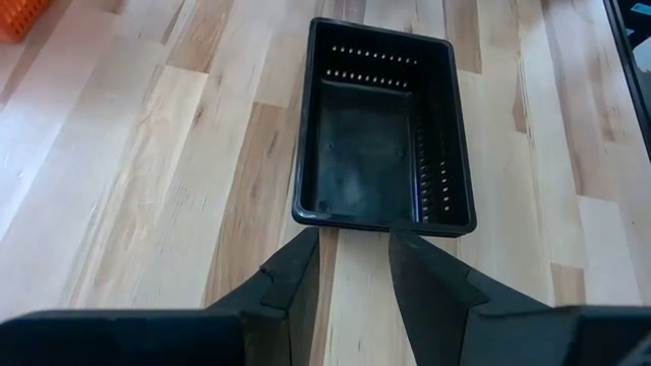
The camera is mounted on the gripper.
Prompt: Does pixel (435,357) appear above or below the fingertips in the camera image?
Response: below

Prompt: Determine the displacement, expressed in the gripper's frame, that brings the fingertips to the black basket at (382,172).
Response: right: 3.5 centimetres, down: 2.9 centimetres, forward: 16.9 centimetres

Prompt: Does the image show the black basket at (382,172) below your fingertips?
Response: nope

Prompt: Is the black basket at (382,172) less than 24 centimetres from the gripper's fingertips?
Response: yep

